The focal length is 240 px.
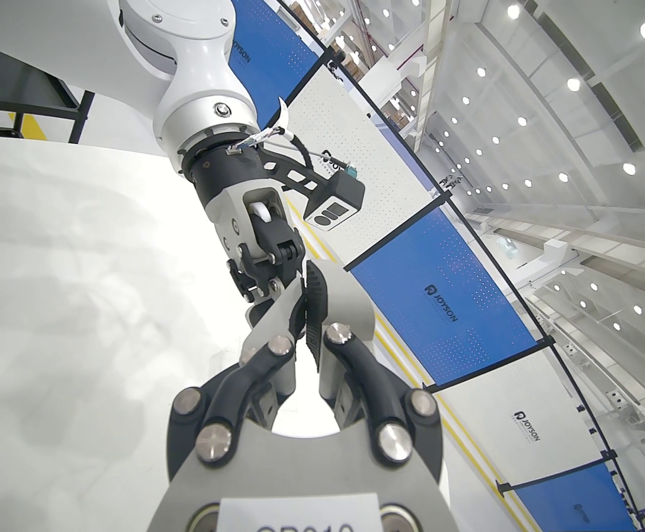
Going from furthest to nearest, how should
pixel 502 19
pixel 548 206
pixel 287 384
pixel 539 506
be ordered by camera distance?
pixel 548 206
pixel 502 19
pixel 539 506
pixel 287 384

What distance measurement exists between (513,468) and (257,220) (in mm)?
3160

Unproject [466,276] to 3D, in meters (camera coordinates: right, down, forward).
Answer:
(0.950, 0.087, 1.528)

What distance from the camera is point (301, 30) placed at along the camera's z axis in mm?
1582

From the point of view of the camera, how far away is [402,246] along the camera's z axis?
1.61 metres

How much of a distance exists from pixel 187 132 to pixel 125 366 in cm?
23.1

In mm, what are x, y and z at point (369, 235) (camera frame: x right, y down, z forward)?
(379, -189, 1729)

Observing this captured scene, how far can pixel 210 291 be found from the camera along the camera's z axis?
1.228 ft

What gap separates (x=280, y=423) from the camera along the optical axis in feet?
1.09

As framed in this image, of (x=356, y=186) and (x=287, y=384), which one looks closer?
(x=287, y=384)

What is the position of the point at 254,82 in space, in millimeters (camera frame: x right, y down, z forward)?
(-455, -1360, 1804)

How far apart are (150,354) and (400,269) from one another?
5.208 feet

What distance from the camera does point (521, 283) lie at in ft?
15.11

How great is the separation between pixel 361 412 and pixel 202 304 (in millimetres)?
331

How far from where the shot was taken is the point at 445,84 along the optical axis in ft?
17.06

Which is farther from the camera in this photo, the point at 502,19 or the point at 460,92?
the point at 460,92

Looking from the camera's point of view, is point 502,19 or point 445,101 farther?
point 445,101

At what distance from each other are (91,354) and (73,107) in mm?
778

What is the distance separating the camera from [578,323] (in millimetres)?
4439

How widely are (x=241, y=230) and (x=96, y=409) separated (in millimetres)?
208

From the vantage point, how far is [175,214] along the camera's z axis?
1.339 ft

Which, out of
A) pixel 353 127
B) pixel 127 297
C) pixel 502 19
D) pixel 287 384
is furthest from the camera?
pixel 502 19

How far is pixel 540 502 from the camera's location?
2.10m
